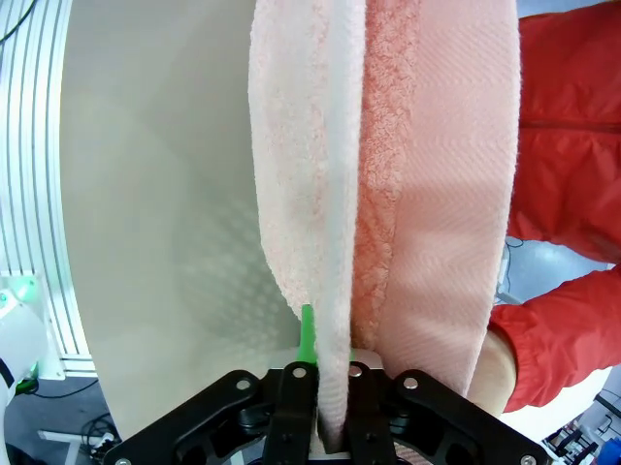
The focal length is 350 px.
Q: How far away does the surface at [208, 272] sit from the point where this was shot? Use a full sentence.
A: The image puts the surface at [208, 272] at a depth of 47.7 cm.
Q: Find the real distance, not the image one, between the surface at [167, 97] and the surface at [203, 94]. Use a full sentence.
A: The direct distance between the surface at [167, 97] and the surface at [203, 94] works out to 4.7 cm.
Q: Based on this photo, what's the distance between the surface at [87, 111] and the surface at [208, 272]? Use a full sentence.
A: The vector from the surface at [87, 111] to the surface at [208, 272] has a length of 27.9 cm.
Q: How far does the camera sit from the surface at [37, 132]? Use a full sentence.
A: Along the camera's viewing axis, the surface at [37, 132] is 45.9 cm out.
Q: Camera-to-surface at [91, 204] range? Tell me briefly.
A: The surface at [91, 204] sits 40.5 cm from the camera.
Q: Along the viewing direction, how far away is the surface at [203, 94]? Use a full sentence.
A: In camera coordinates, the surface at [203, 94] has a depth of 41.0 cm.
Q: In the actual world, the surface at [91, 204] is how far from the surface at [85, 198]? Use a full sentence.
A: The Euclidean distance from the surface at [91, 204] to the surface at [85, 198] measures 1.3 cm.
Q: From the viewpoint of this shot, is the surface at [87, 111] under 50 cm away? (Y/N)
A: Y
